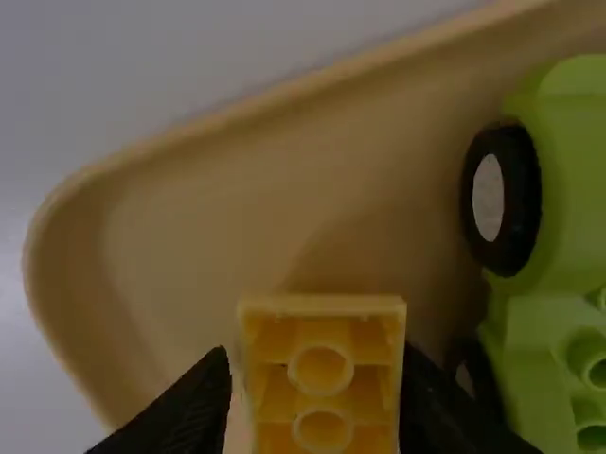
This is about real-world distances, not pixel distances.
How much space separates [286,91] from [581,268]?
0.220 feet

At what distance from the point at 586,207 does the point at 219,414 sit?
0.083m

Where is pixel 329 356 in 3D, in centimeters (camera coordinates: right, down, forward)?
(0.4, 2.6, 7.7)

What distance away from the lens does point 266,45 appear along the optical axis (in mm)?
81

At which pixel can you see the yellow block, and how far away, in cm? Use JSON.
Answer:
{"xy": [322, 370], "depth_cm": 7.7}

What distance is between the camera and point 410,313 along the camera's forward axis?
0.326 feet

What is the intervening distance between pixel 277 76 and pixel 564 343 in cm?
8.1

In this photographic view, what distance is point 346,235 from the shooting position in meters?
0.094

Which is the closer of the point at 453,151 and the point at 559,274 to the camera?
the point at 559,274

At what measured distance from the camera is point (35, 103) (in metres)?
0.088

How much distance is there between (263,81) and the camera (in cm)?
8.3

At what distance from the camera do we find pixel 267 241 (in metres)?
0.096

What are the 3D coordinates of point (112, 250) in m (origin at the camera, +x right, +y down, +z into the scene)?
(-0.053, 0.005, 0.098)

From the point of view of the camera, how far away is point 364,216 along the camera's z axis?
9.2 centimetres

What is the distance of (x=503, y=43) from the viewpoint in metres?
0.078

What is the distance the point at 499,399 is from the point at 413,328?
0.097ft

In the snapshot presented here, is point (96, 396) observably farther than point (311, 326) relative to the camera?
Yes
